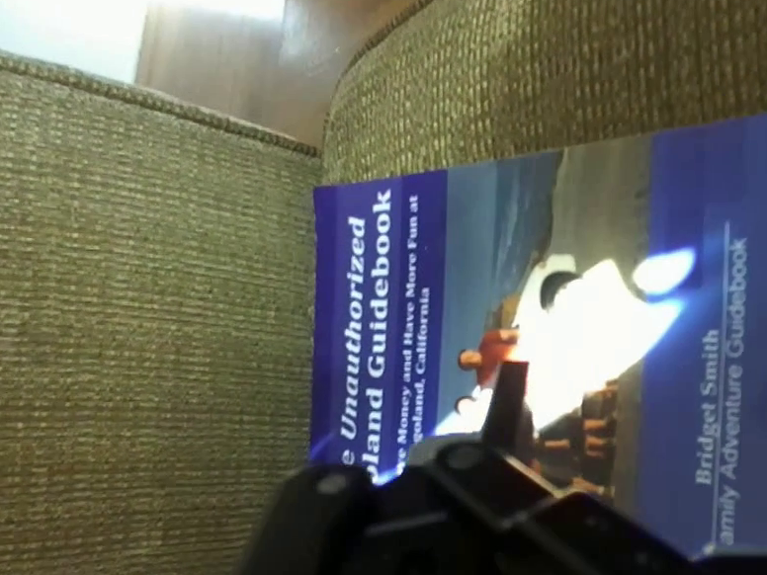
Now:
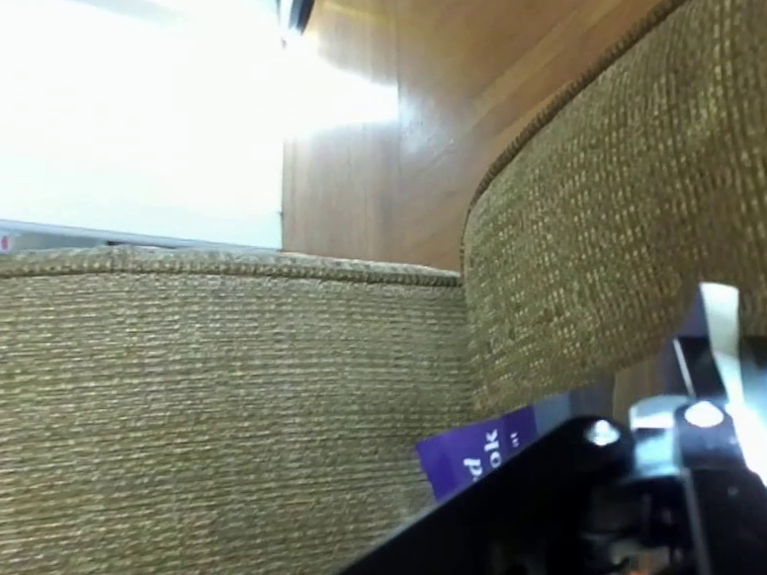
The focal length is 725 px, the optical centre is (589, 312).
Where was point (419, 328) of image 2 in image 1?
[272, 184]
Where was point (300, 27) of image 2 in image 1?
out of view
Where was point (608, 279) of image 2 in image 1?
[452, 146]
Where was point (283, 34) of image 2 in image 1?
out of view
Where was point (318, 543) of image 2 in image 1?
[138, 364]
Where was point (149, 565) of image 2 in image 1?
out of view
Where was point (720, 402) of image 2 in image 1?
moved
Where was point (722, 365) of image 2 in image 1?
moved
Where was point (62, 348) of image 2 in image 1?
out of view
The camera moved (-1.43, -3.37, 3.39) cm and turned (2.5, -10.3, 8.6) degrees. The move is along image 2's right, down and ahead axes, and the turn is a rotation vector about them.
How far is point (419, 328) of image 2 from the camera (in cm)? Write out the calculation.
Match in image 1: (272, 184)
Lens distortion: small
With the camera's turn undone = (272, 184) rotated by (-2.5, 10.3, -8.6) degrees = (406, 259)
Parallax in y = 259 − 328 = -69 px
Pixels from centre = 259 − 312 = -53 px
Depth = (focal length × move down − pixels from centre × move ahead) / parallax = (725 × (-3.37) − (-53) × 3.39) / (-69) = (-2443.25 − (-179.67)) / (-69) = -2263.58 / (-69) = 32.8 cm
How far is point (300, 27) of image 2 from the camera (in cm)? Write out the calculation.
Match in image 1: out of view, so can't triangulate
Estimated depth ≈ 190.9 cm
